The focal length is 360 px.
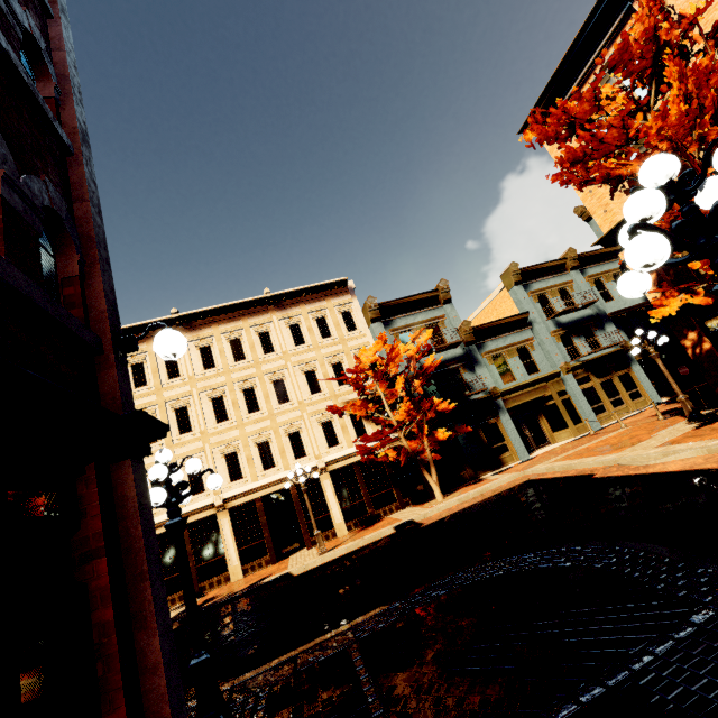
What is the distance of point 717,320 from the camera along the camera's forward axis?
13086 millimetres

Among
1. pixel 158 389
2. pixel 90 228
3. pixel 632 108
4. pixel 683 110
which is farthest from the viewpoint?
pixel 158 389

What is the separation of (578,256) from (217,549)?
2845cm

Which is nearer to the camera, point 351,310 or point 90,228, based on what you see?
point 90,228

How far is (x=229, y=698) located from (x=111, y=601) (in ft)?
14.4

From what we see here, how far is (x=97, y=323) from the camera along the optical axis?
340 centimetres

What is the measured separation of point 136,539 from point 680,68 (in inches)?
507

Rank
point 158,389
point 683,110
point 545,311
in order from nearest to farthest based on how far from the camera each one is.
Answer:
point 683,110 < point 158,389 < point 545,311

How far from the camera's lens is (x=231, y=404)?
1878 cm

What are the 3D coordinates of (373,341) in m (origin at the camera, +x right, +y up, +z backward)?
(0.84, 1.04, -21.39)

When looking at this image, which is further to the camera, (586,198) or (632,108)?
(586,198)

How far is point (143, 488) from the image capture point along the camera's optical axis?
10.2ft

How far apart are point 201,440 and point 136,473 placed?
1614cm

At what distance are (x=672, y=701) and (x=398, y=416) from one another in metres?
13.2

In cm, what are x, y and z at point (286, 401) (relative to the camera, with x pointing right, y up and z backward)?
(-389, -226, -1931)

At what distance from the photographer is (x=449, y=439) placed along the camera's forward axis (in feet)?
57.9

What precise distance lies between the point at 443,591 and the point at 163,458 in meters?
5.34

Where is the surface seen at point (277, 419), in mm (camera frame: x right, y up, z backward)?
(-4252, -3137, -18766)

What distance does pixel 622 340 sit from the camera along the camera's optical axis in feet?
77.2

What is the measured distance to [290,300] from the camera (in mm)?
21250

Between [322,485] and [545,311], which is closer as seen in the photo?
[322,485]

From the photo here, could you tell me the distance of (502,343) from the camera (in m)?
22.3

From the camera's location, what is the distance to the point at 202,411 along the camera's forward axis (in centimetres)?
1825
